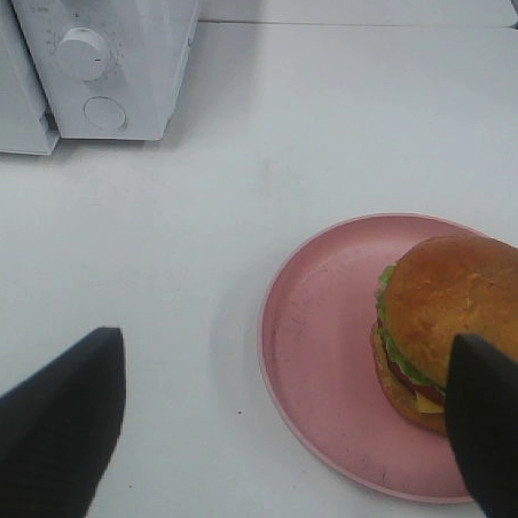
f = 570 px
Query: Robot hand: nearer to the burger near (457, 283) or to the microwave near (42, 56)? Reply in plain English.
Result: The burger, it's closer.
Query: Could you estimate how far the bun near (401, 398) is from the camera? No need to be exact. Reply in plain English.
Result: Its depth is about 34 centimeters.
Query: How do I reposition the tool tip sideways and up or down so it's aimed at the pink plate near (328, 397)? No need to be exact. Reply in plain English.
Result: Move the gripper 3 centimeters right and 16 centimeters down.
Query: how far should the hand go to the side and up or down to be in front of the bun near (401, 398)
No need to be exact. Reply in plain English.
Result: Jog 7 centimeters right and 14 centimeters down.
Query: Compute the distance along the gripper's forward axis from the finger tips to the pink plate near (328, 397). No need to be exact. Reply in plain English.
Result: 20 centimeters ahead.
